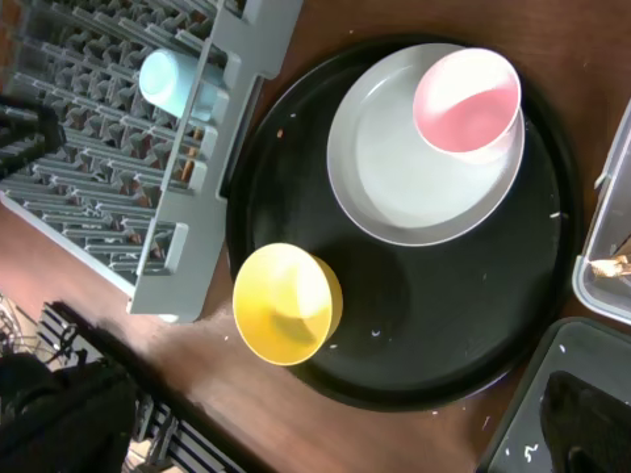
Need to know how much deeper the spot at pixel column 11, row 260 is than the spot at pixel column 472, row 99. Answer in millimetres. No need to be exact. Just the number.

478

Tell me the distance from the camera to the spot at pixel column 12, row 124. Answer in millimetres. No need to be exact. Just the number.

316

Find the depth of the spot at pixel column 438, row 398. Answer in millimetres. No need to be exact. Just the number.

377

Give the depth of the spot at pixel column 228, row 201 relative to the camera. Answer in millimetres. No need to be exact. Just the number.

504

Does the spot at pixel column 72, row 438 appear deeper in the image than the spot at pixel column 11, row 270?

no

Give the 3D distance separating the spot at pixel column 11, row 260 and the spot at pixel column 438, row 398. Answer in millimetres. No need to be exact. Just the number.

788

